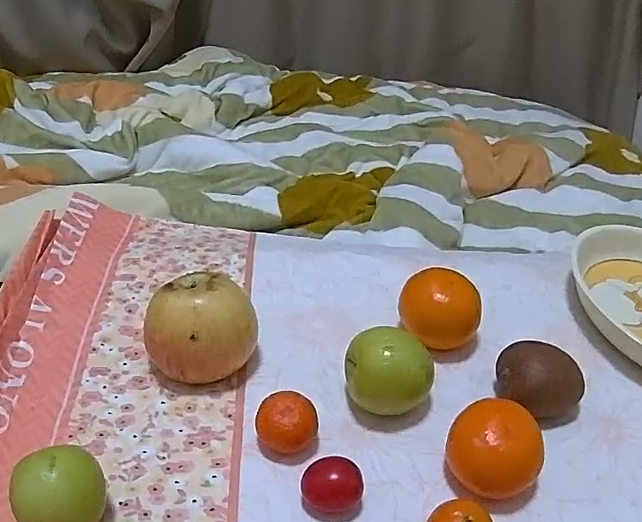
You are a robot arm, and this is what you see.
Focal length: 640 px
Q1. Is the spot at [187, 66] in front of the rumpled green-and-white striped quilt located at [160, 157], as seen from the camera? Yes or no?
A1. no

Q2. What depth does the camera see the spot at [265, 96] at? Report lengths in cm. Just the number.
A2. 126.9

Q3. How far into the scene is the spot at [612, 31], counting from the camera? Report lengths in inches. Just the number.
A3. 57.7

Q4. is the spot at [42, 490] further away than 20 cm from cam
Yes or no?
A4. yes

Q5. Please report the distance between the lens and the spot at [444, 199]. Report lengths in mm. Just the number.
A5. 949

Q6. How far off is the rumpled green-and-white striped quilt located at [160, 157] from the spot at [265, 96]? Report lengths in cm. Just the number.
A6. 31.8

